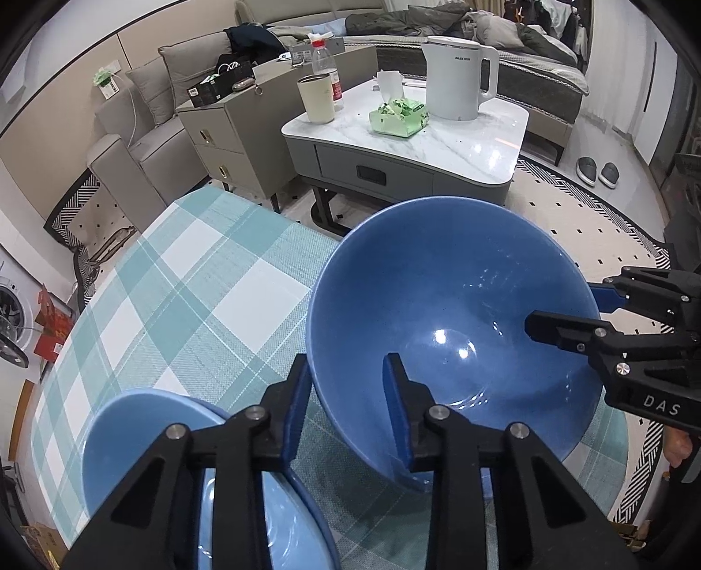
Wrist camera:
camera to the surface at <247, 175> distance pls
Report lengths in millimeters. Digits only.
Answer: 797
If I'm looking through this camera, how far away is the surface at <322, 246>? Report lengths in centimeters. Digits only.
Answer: 27.2
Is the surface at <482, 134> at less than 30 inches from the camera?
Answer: Yep.
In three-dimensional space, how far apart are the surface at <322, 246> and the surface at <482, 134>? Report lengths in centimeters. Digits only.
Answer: 53.8
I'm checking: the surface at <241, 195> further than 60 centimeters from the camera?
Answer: Yep.
